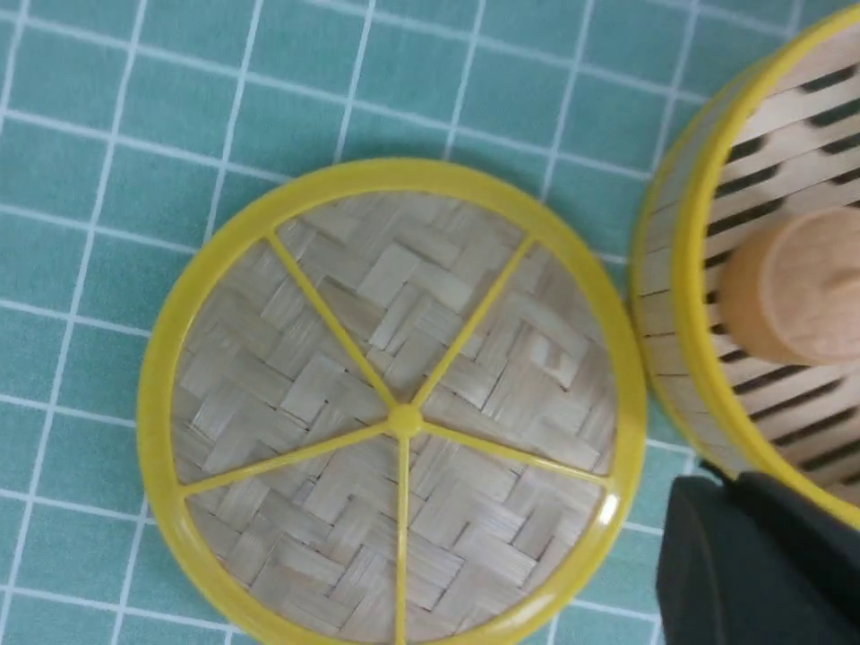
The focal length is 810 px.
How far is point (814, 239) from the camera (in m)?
0.308
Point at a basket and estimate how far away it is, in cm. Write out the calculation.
Position in the image: (391, 377)
Edge pixels: (139, 403), (644, 399)
Span in the image = sqrt((644 - 139)^2 + (403 - 399)^2) = 505 px
Real span: about 22.1 cm
Depth = focal length * real span / span in the image = 810 * 22.1 / 505 = 35.4 cm
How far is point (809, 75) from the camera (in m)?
0.349
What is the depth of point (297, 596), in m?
0.347
